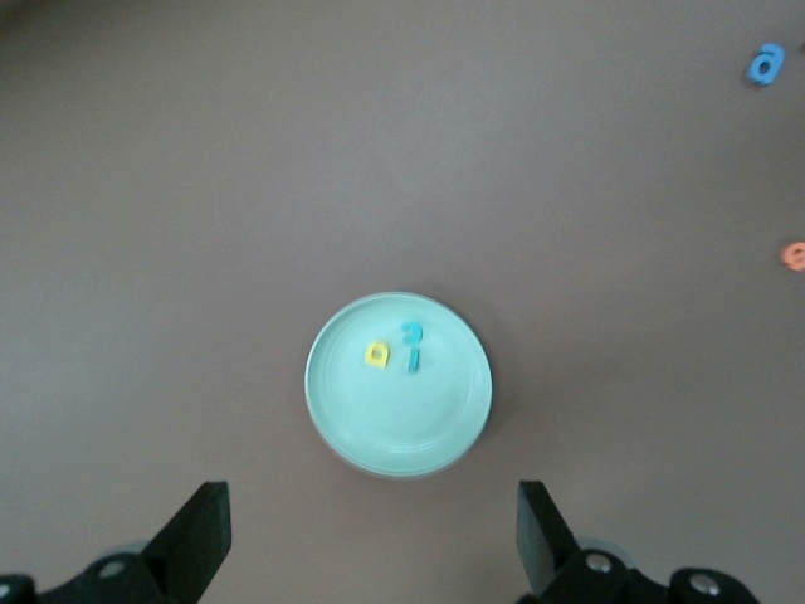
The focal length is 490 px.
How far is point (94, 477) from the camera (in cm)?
59.7
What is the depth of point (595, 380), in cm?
51.5
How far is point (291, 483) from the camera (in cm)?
57.0
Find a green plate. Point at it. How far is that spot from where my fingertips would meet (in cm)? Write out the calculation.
Where the fingertips would meet: pixel (375, 491), depth ≈ 16.4 cm
Green plate: pixel (404, 418), depth ≈ 53.8 cm
Ahead = object depth − fingertip depth = 53.8 − 16.4 = 37.4 cm
Right of the fingertips ≈ 0.8 cm
Down from the fingertips ≈ 6.0 cm
Distance = √(ahead² + right² + down²) = √(37.4² + 0.8² + 6.0²) = 37.9 cm
